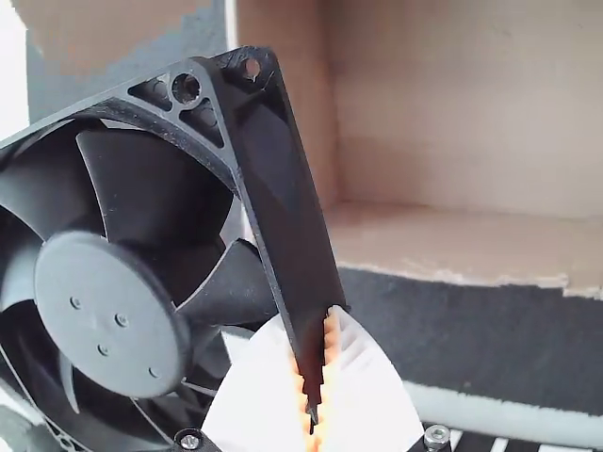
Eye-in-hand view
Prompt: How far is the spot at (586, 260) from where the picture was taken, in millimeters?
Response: 203 millimeters

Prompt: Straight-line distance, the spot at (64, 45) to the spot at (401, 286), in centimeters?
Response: 38.6 centimeters

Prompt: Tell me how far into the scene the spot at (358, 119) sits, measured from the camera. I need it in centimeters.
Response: 29.2 centimeters

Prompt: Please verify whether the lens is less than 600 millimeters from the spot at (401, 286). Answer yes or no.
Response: Yes

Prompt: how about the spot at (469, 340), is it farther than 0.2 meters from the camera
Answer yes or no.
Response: Yes

